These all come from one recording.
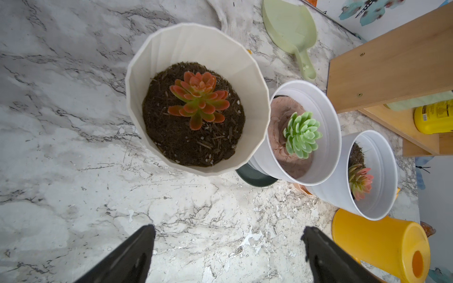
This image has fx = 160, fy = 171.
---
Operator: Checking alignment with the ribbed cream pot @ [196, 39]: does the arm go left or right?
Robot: left
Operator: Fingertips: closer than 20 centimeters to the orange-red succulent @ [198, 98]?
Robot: yes
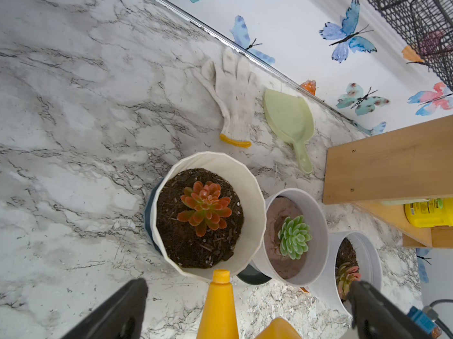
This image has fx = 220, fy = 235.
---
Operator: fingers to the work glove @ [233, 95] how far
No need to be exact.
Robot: 41 centimeters
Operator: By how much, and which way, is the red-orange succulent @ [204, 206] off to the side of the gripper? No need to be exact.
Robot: 5 centimeters to the left
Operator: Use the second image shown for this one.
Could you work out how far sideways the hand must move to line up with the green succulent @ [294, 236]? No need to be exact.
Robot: 7 centimeters to the right
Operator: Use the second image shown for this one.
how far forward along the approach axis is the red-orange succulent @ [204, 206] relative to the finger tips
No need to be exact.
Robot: 15 centimeters
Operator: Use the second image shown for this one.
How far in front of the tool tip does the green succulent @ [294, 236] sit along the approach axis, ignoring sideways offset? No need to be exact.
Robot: 18 centimeters
